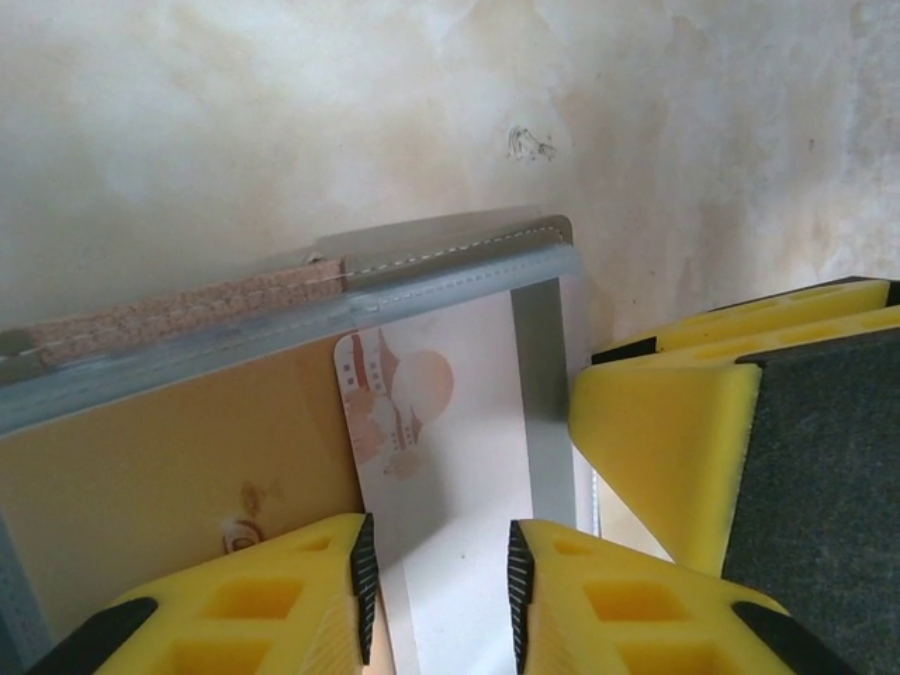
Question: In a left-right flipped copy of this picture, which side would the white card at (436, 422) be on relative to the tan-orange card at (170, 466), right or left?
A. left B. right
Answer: A

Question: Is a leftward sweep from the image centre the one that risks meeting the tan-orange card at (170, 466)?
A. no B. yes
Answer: B

